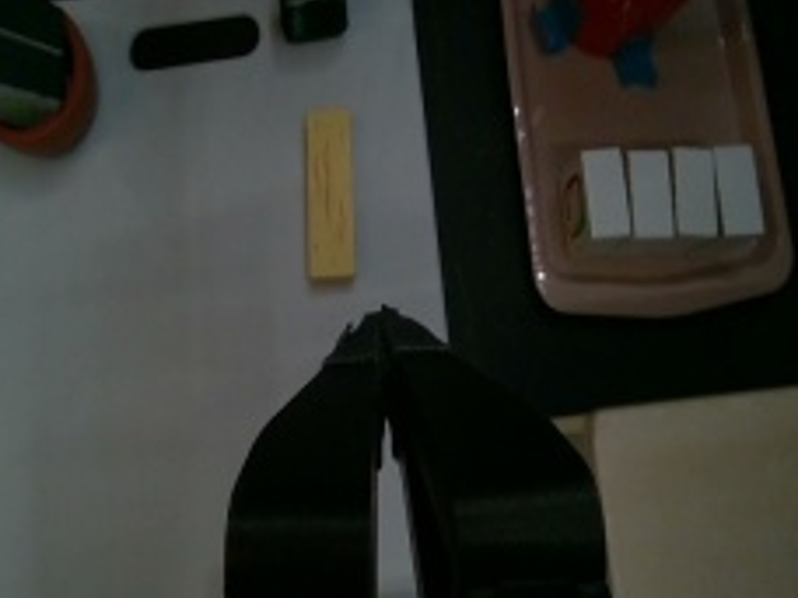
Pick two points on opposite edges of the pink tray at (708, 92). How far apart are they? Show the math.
True size ≈ 15.1 cm
Edge pixels: (515, 103), (758, 71)
Size in the image = √((758 − 515)² + (103 − 71)²) = 245 px
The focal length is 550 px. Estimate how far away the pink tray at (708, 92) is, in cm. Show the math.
Depth = focal length × true size / size in the image = 550 × 15.1 / 245 = 33.9 cm
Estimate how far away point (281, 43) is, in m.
0.350
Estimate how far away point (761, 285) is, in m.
0.310
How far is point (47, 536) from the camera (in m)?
0.294
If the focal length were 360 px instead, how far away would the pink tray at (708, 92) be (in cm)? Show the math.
Depth = focal length × true size / size in the image = 360 × 15.1 / 245 = 22.2 cm
